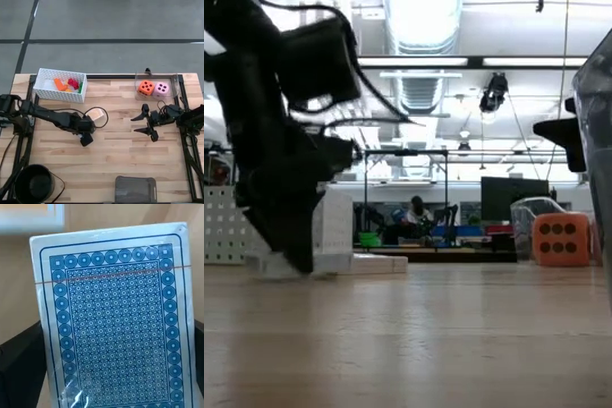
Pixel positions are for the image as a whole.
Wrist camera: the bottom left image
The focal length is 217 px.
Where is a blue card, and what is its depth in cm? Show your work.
Location: (116, 325)
Opposite edges: (42, 327), (192, 314)
Size in pixels = sqrt((192 - 42)**2 + (327 - 314)**2) = 151 px
Actual size ~ 6.1 cm
Depth = focal length * actual size / size in pixels = 217 * 6.1 / 151 = 8.8 cm
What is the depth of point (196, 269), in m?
0.12
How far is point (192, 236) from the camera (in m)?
0.12
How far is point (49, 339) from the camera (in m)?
0.09
